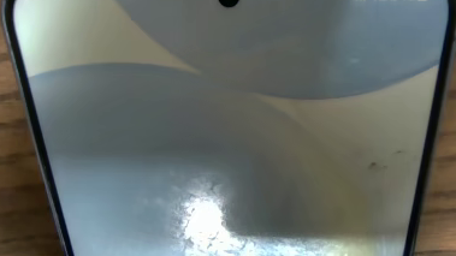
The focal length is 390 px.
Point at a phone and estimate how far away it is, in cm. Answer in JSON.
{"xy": [231, 78], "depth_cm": 6.9}
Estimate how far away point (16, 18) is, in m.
0.065
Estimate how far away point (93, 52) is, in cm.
6.7
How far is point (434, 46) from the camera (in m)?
0.067
